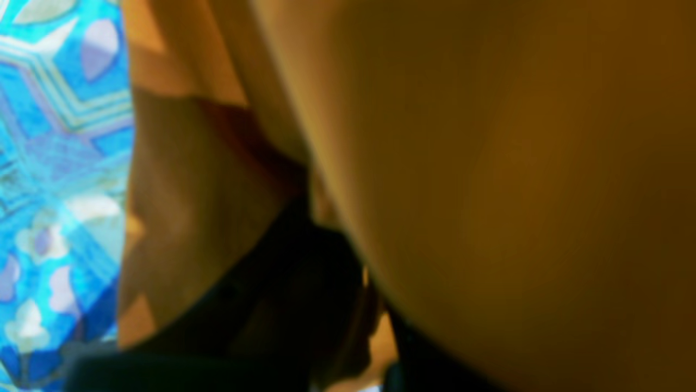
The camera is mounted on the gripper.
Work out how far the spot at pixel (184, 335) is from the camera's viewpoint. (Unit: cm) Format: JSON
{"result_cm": 5.4}
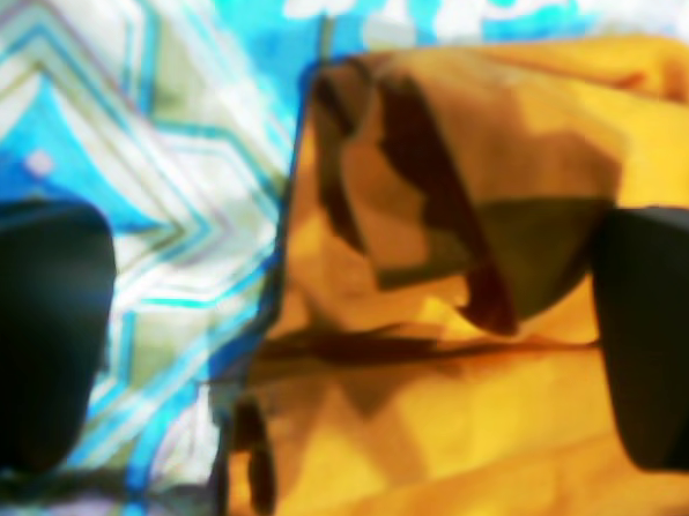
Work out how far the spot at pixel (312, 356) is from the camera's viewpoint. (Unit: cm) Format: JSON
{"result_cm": 11.5}
